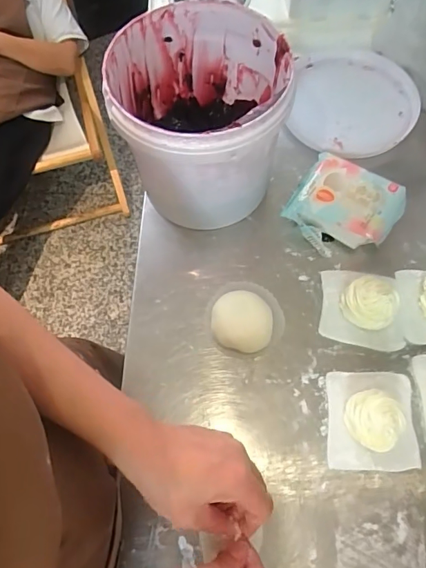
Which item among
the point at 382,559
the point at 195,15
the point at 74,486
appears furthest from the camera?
the point at 195,15

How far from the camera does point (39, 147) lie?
126.9 cm

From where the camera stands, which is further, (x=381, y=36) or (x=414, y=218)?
(x=381, y=36)

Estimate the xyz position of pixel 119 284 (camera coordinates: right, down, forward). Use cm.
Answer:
(-30.6, 0.2, 146.9)

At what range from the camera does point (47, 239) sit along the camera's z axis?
154.5cm

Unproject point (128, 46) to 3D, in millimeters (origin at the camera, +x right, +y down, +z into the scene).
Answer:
(-98, -277, 519)

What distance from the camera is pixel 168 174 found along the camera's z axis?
48.4 centimetres

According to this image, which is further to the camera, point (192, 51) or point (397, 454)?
point (192, 51)

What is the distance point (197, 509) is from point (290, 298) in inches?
11.24

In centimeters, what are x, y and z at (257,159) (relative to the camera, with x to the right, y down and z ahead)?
(4.9, -13.6, 48.9)

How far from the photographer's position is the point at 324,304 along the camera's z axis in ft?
1.820

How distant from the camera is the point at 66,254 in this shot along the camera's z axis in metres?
1.527

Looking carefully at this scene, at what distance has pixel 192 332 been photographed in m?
0.548

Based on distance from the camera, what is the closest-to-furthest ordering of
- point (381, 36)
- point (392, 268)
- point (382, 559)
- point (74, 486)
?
point (74, 486) < point (382, 559) < point (392, 268) < point (381, 36)

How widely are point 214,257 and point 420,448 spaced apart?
0.324 meters

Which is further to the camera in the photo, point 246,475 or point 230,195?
point 230,195

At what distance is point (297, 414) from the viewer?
0.508 metres

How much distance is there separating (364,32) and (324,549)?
2.420ft

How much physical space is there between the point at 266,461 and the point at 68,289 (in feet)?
3.716

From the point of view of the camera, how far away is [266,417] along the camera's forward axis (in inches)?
19.93

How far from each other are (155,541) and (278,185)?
470 mm

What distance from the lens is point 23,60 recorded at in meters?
1.282

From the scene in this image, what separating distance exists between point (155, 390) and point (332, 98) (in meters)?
0.522
